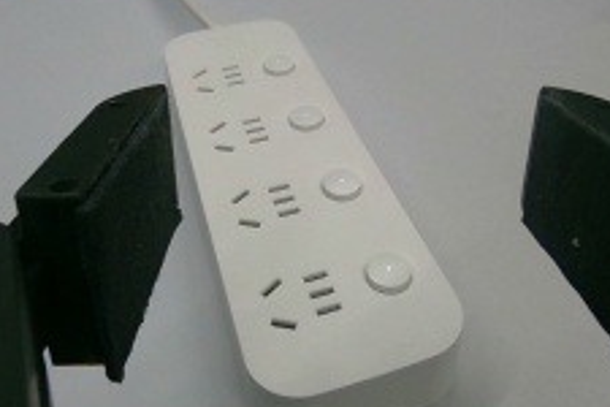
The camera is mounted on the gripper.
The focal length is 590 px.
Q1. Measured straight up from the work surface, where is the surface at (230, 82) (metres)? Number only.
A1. 0.030

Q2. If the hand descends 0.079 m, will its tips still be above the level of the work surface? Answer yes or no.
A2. Yes

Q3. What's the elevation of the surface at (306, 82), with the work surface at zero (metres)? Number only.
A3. 0.029

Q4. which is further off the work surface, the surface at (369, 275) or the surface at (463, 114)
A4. surface at (369, 275)

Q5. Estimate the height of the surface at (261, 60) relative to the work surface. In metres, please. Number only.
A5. 0.030

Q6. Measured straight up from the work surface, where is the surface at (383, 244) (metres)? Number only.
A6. 0.028

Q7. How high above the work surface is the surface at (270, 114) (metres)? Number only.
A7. 0.029

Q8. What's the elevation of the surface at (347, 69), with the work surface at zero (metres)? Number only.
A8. 0.000

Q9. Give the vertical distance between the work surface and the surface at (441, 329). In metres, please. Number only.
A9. 0.028

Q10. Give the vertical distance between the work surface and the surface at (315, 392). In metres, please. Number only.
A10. 0.027

